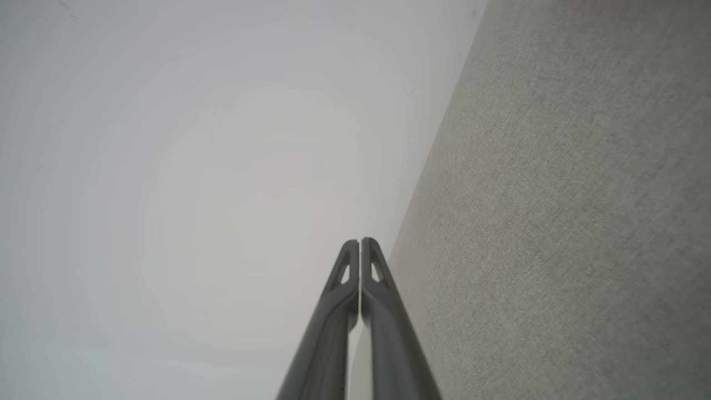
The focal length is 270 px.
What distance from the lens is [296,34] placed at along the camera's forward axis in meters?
0.46

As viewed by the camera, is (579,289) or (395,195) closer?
(579,289)

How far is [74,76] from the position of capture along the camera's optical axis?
0.43 metres

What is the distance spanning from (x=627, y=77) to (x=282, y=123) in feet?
1.55

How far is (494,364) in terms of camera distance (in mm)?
189

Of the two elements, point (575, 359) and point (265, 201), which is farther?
point (265, 201)

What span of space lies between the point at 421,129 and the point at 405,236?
0.25 meters

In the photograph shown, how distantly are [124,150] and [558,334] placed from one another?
0.66 metres

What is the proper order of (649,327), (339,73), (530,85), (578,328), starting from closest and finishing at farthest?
(649,327)
(578,328)
(530,85)
(339,73)

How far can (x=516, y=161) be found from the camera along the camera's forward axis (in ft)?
0.67

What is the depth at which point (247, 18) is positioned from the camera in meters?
0.44

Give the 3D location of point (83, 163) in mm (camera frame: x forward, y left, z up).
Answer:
(494, 510, 67)

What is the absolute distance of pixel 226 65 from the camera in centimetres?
46.1

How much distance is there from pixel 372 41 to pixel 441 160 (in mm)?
287

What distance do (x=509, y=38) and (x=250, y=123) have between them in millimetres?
421

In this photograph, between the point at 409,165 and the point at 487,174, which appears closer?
the point at 487,174

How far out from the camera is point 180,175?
528 millimetres

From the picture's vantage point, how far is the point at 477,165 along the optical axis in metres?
0.25

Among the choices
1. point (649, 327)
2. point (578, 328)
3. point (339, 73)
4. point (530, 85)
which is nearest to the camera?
point (649, 327)

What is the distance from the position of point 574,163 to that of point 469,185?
10.7 cm

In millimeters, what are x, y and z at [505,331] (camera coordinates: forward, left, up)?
(186, -103, -91)

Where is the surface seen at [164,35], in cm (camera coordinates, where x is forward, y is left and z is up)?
(43.0, 30.9, 26.5)

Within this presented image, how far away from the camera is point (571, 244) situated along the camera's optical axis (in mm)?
151
